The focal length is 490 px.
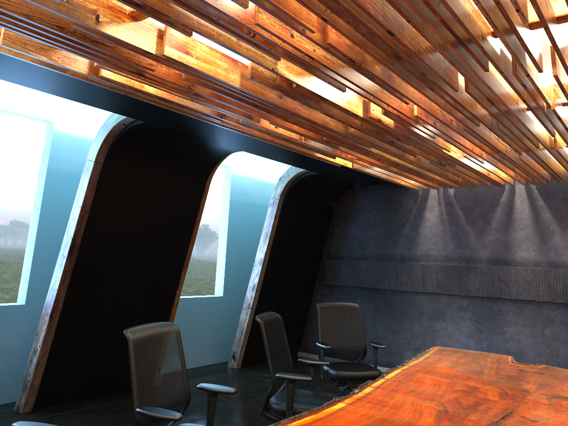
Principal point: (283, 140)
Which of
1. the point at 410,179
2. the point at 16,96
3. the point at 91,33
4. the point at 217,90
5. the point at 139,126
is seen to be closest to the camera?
the point at 91,33

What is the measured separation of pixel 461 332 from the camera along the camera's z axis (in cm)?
730

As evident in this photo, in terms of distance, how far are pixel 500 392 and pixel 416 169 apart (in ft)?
10.7

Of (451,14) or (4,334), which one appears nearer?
(451,14)

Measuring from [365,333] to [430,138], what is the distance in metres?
4.71

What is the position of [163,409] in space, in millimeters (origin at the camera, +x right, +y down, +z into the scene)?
(-707, 1579, 2850)

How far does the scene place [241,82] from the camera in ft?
11.8

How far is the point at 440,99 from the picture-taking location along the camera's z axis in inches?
148

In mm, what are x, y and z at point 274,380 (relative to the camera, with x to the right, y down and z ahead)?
(-79, 1946, 3940)

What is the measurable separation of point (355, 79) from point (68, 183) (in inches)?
176

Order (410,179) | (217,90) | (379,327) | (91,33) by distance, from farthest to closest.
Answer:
(379,327) > (410,179) > (217,90) > (91,33)

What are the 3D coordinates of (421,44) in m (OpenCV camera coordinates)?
(0.84, -0.58, 2.97)

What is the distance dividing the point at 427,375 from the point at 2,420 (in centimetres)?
420

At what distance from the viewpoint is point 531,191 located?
7.14 metres

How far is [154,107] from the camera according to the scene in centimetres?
457

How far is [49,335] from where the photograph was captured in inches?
206

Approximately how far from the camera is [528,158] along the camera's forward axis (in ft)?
19.1

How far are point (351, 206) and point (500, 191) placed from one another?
257 centimetres

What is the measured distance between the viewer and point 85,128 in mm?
6578

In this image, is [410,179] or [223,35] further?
[410,179]

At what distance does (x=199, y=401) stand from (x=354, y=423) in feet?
12.3

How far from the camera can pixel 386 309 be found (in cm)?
808
